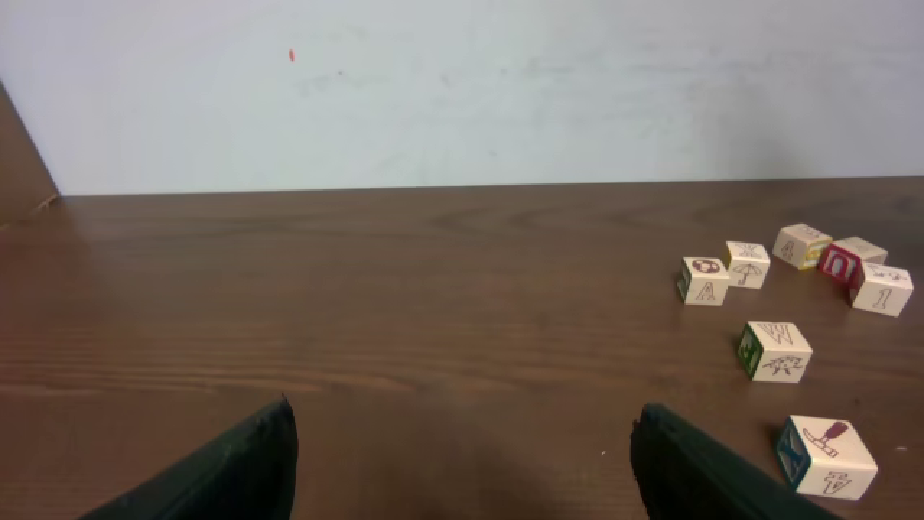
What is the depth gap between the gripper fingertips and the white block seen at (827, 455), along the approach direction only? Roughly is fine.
10 cm
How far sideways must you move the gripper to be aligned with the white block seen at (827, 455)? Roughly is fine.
19 cm to the right
